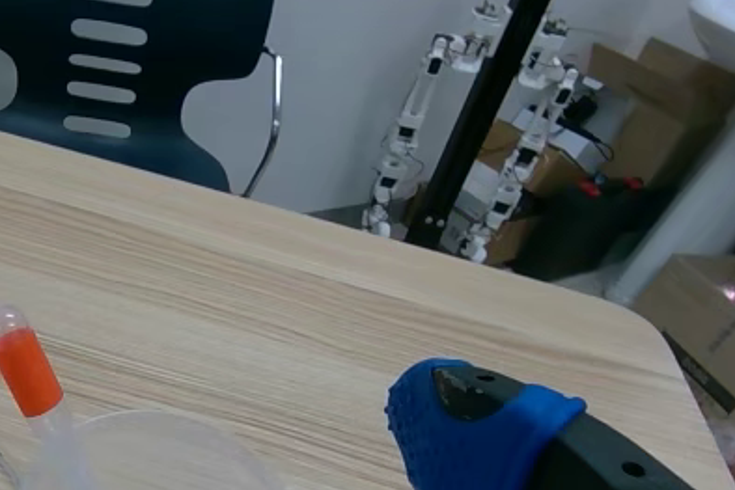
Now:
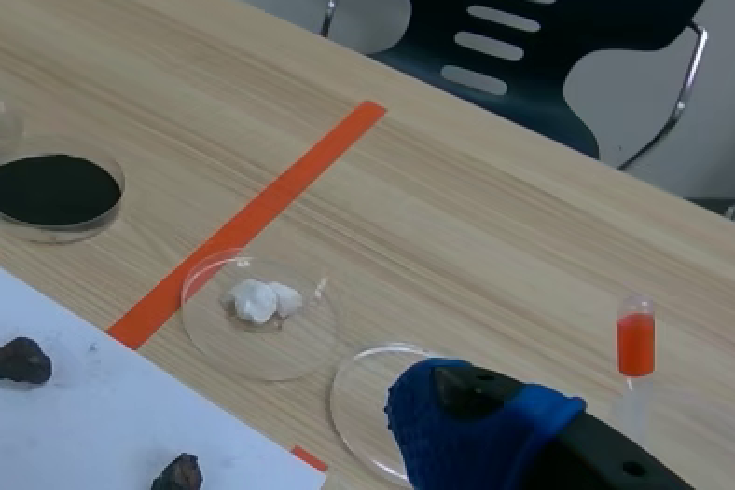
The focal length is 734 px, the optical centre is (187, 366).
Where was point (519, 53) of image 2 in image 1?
[131, 95]
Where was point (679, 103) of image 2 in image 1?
[275, 121]
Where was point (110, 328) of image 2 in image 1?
out of view
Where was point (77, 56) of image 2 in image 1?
out of view
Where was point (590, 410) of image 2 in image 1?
[142, 451]
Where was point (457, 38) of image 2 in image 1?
[70, 88]
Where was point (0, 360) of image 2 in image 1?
out of view
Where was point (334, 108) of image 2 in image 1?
out of view
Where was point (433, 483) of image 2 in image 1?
on the gripper
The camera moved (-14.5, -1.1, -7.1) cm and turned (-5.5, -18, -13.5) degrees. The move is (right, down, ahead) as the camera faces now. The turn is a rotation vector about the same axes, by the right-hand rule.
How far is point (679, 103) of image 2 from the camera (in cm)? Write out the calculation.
Same point in image 1: (275, 121)
Lens distortion: too large to triangulate
Depth by eye ≈ 98.1 cm
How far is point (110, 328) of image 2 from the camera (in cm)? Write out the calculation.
Same point in image 1: out of view, so can't triangulate
Depth by eye ≈ 39.3 cm
